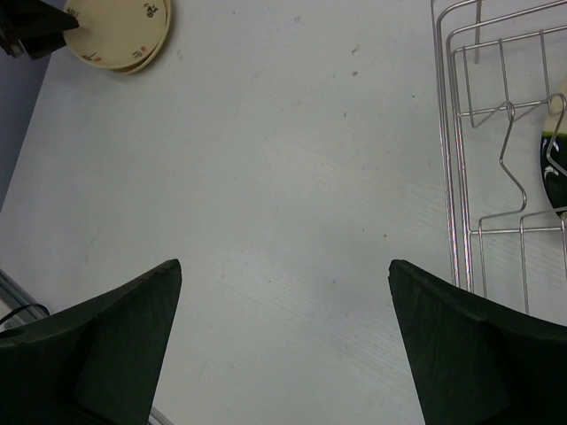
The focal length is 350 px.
Operator: What is the distance between the camera and the point @ (x=554, y=177)? Reply in plain English.
Robot: Looking through the camera, the point @ (x=554, y=177) is about 288 mm away.
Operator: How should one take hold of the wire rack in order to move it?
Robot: Firmly, by its sturdy outer frame.
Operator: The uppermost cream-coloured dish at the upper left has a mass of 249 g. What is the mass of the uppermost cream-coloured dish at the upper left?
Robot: 249 g
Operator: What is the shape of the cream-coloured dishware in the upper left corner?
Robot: The dishware appears to be round.
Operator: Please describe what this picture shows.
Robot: The picture shows a pale tabletop with a metal wire rack on the right, cream-coloured dishware at the upper left beside a dark gripper, and two black gripper fingers in the foreground.
